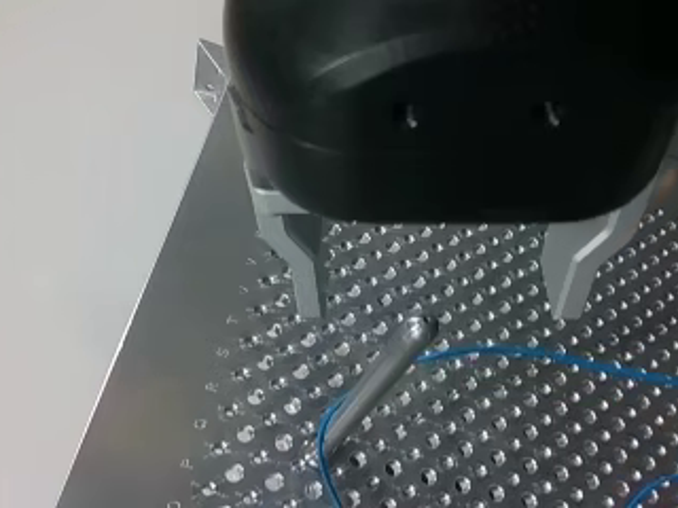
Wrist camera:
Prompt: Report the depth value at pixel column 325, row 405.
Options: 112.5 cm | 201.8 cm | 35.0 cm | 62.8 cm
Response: 35.0 cm

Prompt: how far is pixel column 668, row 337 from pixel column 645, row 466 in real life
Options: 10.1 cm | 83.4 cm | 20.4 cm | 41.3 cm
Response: 10.1 cm

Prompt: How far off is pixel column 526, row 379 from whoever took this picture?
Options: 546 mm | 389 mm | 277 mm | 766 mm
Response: 389 mm

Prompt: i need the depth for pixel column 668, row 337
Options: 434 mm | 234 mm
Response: 434 mm

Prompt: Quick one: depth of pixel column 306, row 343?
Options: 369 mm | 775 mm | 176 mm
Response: 369 mm

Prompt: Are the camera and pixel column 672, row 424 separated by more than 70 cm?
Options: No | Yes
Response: No

